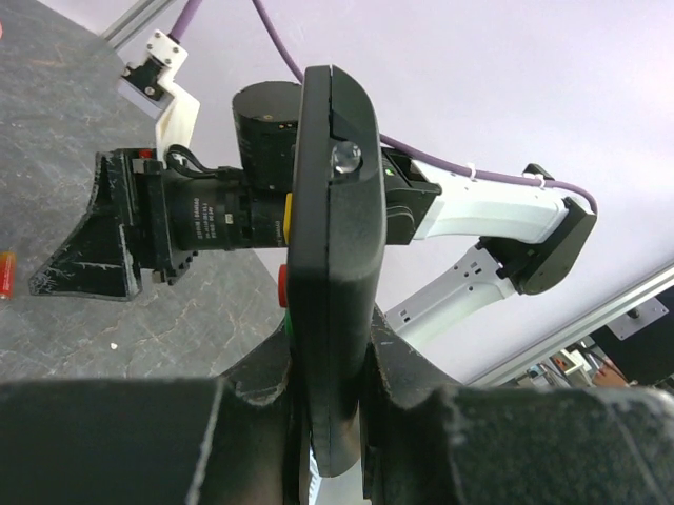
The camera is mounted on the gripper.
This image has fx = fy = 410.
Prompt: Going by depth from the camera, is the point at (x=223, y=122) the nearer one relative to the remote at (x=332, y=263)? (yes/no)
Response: no

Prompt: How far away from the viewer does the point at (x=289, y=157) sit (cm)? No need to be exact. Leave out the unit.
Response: 27

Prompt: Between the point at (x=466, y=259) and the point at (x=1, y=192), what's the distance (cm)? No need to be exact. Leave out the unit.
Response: 48

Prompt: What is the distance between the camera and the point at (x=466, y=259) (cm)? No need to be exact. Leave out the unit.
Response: 50

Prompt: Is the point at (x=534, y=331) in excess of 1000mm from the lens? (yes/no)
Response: no

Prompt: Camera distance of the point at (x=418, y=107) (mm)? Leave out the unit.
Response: 797

